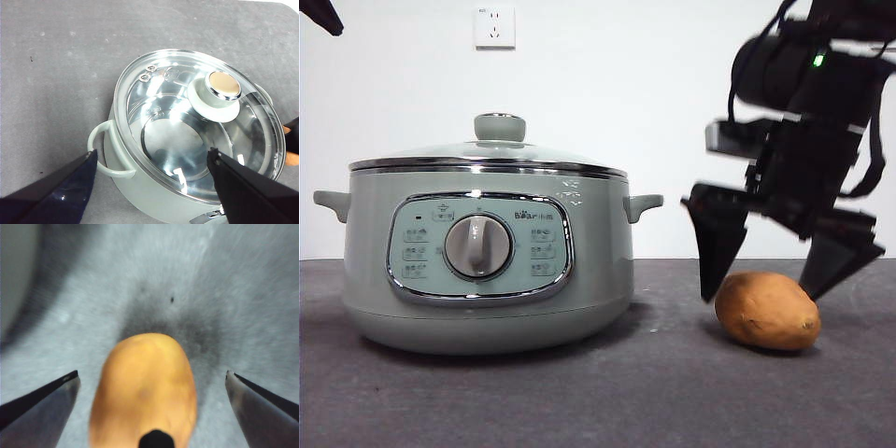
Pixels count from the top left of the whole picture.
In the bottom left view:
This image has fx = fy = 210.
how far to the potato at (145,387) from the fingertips 3.4 cm
